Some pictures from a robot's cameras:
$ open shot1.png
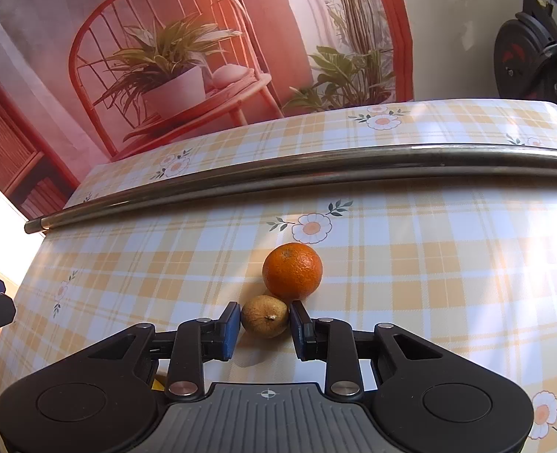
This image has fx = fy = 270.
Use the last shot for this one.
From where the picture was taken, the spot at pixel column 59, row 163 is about 519 mm away.
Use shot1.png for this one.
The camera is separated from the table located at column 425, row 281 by 167 mm.
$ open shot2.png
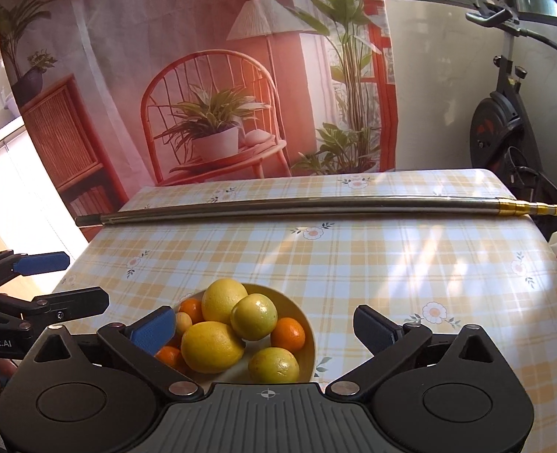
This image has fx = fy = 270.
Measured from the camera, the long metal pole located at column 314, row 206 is 479 mm away.
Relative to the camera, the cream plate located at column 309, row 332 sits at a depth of 283 mm.
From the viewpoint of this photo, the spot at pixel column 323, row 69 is 837 mm away.
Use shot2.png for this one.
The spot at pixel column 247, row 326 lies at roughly 264 mm from the camera.
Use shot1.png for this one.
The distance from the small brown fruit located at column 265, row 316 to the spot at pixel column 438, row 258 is 131 mm.
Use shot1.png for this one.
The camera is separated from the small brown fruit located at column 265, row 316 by 133 mm.
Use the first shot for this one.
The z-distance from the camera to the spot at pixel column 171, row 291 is 229 mm.
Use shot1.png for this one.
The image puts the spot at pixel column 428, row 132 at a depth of 265 mm.
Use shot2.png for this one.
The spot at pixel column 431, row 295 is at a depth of 309 mm.
